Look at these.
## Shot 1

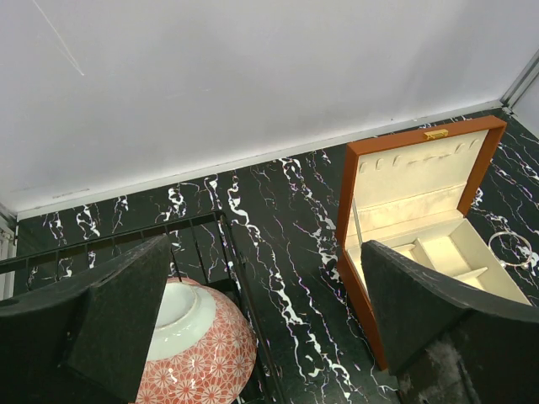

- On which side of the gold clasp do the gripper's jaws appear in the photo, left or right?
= left
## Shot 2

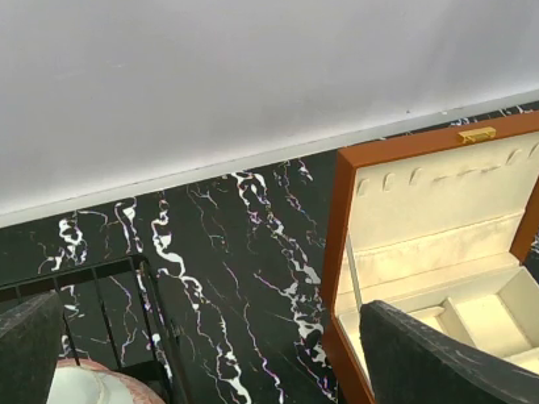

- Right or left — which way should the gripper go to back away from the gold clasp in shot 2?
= left
